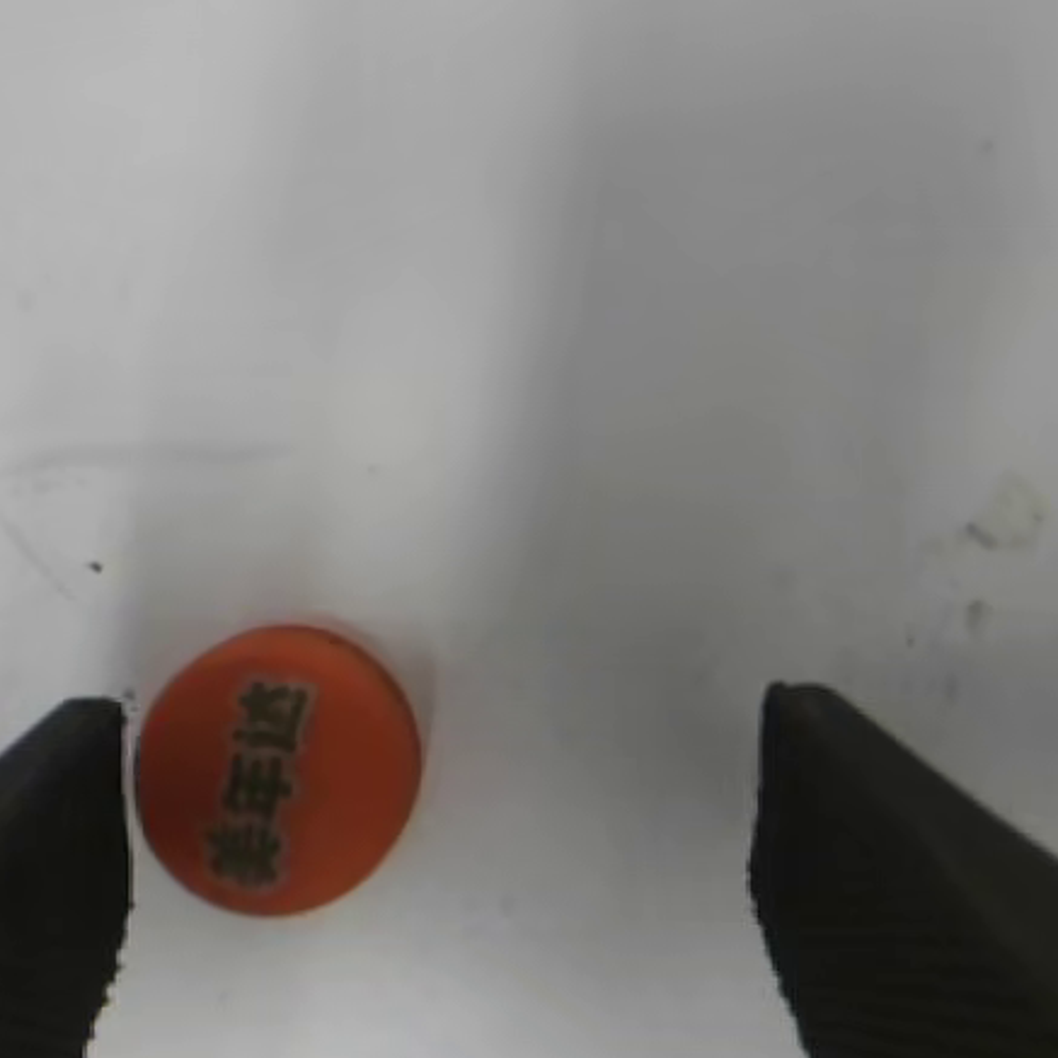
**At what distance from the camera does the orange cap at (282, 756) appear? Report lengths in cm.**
12.0

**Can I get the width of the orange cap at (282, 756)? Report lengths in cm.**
2.9

